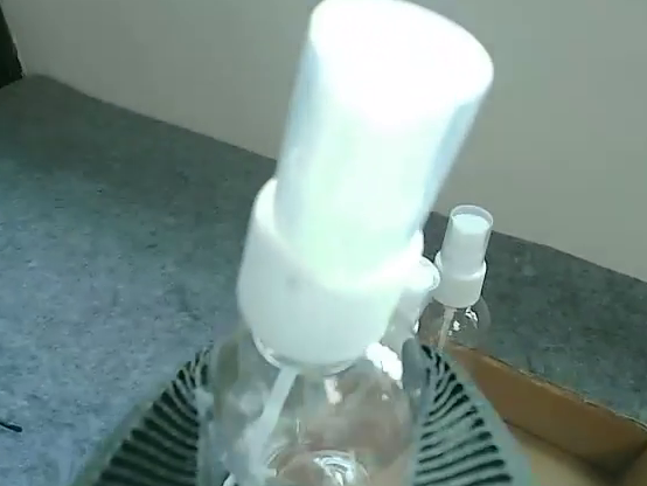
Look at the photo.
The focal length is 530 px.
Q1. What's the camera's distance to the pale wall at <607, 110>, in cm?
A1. 33.6 centimetres.

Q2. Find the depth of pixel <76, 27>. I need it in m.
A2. 0.548 metres.

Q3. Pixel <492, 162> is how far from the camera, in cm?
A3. 39.7 centimetres.

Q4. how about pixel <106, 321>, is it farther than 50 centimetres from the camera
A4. No.

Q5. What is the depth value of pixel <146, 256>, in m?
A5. 0.400 metres.

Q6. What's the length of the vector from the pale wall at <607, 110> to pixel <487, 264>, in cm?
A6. 13.1 centimetres.

